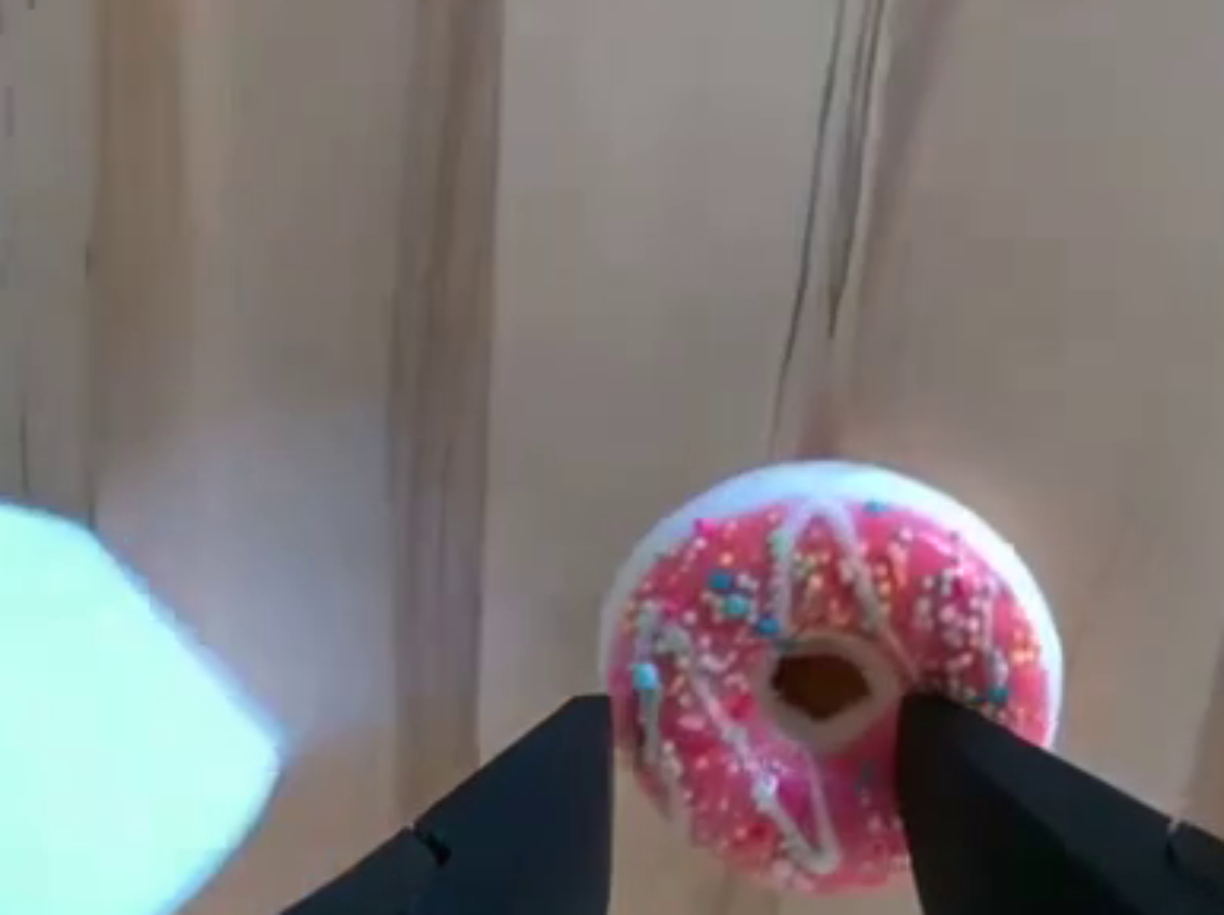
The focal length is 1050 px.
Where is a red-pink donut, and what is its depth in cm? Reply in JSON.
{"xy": [825, 592], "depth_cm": 10.3}
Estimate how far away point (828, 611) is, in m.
0.103
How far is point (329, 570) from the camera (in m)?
0.145
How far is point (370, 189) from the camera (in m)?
0.131
